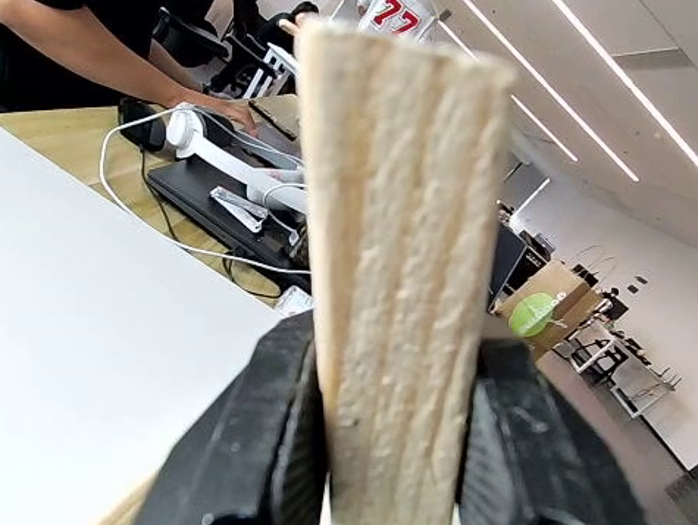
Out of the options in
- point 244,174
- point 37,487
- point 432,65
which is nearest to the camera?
point 432,65

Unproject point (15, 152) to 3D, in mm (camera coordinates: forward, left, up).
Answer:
(469, 316, 102)

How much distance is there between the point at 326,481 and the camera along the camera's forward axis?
76mm

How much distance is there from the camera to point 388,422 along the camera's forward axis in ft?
0.22

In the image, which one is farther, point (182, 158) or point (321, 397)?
point (182, 158)

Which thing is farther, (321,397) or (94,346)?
(94,346)

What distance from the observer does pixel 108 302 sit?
0.38 meters

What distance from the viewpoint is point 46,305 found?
0.34 m

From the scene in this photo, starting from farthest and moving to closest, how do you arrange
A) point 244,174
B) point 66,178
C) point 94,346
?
point 244,174 → point 66,178 → point 94,346

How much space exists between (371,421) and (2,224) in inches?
16.49

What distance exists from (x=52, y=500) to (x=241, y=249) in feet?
1.26

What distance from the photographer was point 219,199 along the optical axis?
2.091ft

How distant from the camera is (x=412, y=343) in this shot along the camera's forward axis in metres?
0.06

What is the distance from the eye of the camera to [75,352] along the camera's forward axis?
0.32 metres

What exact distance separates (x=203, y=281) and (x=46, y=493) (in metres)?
0.28

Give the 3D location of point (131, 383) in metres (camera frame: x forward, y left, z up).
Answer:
(0.326, 0.153, -0.086)

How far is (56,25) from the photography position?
0.81 metres

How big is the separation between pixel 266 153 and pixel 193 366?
1.669 feet

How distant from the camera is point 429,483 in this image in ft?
0.23

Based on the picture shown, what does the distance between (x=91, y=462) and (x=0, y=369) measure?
0.255 feet

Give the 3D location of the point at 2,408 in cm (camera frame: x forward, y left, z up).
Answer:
(26.0, 19.1, -8.2)

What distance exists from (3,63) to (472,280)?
1065 mm

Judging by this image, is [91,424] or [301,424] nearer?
[301,424]
